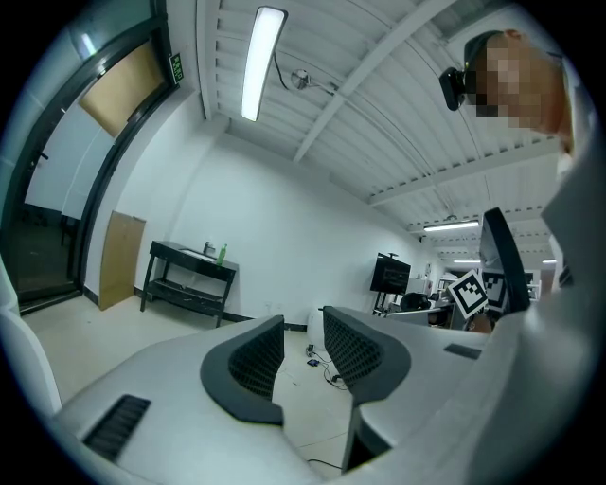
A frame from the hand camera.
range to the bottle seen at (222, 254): 1.57 metres
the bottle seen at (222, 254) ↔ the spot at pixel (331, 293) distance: 2.01 metres
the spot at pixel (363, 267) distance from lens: 2.93 metres
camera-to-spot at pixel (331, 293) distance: 2.61 metres
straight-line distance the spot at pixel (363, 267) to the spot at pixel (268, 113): 3.36 metres
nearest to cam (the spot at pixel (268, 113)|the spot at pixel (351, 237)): the spot at pixel (268, 113)
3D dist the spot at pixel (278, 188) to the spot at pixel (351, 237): 1.70 metres
